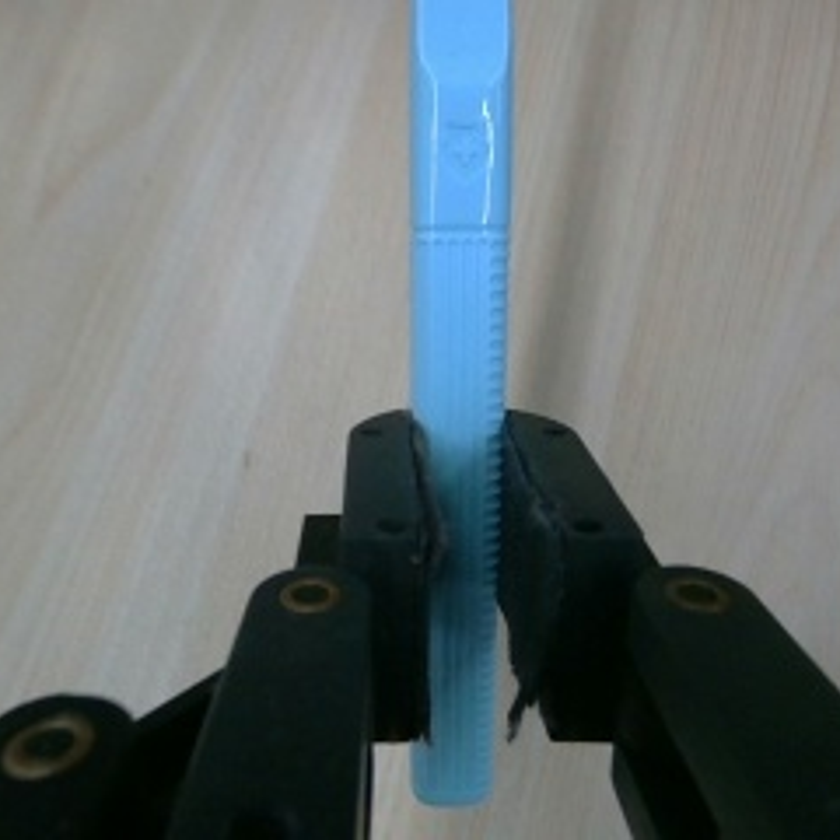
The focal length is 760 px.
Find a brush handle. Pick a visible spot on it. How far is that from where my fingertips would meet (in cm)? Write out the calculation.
Where the fingertips would meet: at (460, 471), depth: about 11.4 cm
Brush handle: at (460, 526), depth: about 9.1 cm
Forward = object depth - fingertip depth = 9.1 - 11.4 = -2.3 cm
Right of the fingertips: about -0.2 cm
Down from the fingertips: about 0.5 cm
Total distance = sqrt(forward^2 + right^2 + down^2) = sqrt((-2.3)^2 + (-0.2)^2 + 0.5^2) = 2.4 cm
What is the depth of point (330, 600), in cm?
6.2
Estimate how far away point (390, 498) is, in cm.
7.3
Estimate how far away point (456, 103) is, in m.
0.077
